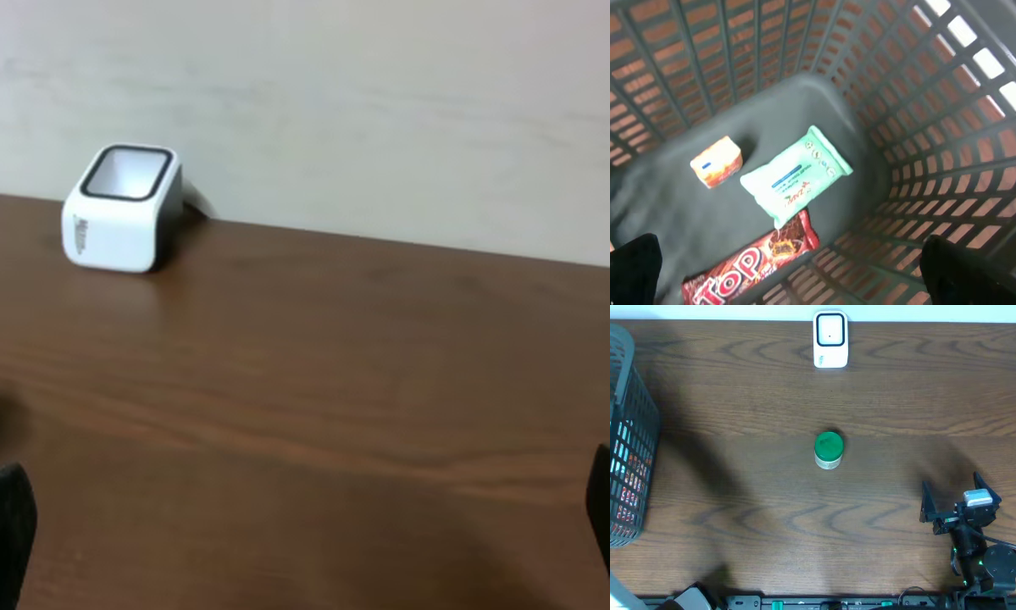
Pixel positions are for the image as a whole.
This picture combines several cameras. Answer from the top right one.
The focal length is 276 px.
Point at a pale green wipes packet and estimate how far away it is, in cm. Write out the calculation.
Location: (794, 175)
Endpoints: (759, 204), (832, 146)
Size in the image = √((832 - 759)² + (204 - 146)²) = 93 px
Actual size ≈ 12.7 cm
Depth = focal length · actual size / size in the image = 276 · 12.7 / 93 = 37.7 cm
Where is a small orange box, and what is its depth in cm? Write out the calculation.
Location: (716, 161)
Endpoints: (697, 177), (738, 147)
Size in the image = √((738 - 697)² + (177 - 147)²) = 51 px
Actual size ≈ 5.6 cm
Depth = focal length · actual size / size in the image = 276 · 5.6 / 51 = 30.3 cm
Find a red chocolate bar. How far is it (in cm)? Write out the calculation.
Location: (745, 275)
Endpoints: (741, 249), (761, 281)
Size in the image = √((761 - 741)² + (281 - 249)²) = 38 px
Actual size ≈ 4.5 cm
Depth = focal length · actual size / size in the image = 276 · 4.5 / 38 = 32.7 cm
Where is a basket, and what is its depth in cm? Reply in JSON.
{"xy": [914, 110], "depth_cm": 30.9}
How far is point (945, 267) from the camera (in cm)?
8.0
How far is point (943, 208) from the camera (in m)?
0.263
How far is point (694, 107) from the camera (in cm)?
32.7
